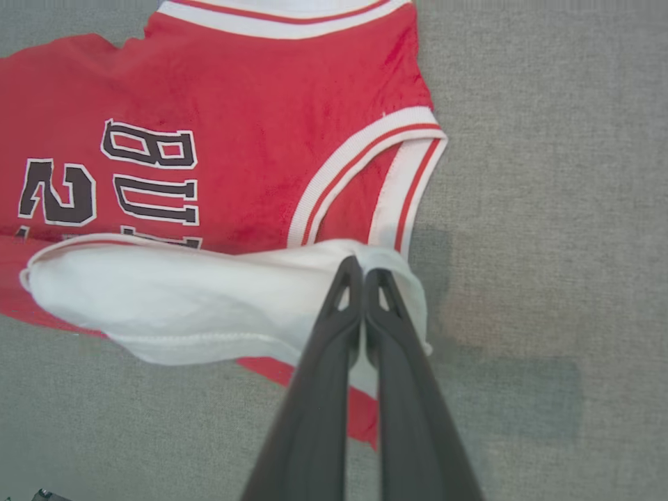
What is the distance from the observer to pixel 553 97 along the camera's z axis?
6.34 inches

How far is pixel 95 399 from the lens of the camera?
0.241 metres

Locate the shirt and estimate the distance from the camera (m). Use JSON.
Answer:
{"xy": [235, 104], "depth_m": 0.207}

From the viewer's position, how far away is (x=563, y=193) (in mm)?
158

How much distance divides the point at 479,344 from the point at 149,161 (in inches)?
8.59

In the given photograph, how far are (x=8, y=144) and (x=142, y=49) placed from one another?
14.4cm

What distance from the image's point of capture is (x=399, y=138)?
0.172m

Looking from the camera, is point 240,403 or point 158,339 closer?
point 158,339

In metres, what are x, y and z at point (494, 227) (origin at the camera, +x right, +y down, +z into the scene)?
(0.081, -0.012, 0.166)

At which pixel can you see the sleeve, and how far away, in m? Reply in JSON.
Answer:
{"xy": [201, 305], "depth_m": 0.115}

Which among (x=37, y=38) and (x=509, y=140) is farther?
(x=37, y=38)

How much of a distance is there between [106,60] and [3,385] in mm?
251

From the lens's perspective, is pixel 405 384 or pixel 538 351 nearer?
pixel 405 384

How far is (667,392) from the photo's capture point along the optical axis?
0.145m

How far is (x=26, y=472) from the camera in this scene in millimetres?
273

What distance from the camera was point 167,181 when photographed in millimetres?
216

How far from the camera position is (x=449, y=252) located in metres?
0.172

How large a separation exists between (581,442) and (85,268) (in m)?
0.228

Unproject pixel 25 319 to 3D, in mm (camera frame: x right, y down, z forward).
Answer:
(-217, 48, 253)
